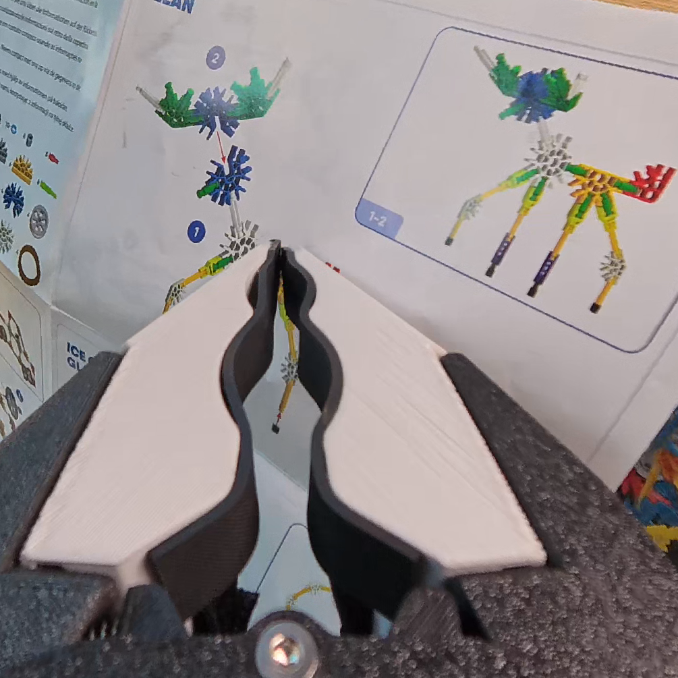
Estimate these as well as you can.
Seen from the camera, which is farther off, the spot at pixel column 220, row 79 or the spot at pixel column 37, row 418?
The spot at pixel column 220, row 79.
How far off is the spot at pixel column 239, row 664 from whoever took this picture?
5.2 centimeters.
Has the spot at pixel column 206, row 407 got more than 20 centimeters of space between it and the camera? Return a boolean.
False
How far is the spot at pixel column 413, row 81 located from the spot at pixel column 220, row 79?
6.3 centimeters.
what depth is the spot at pixel column 413, row 81 at
13.6 centimeters.
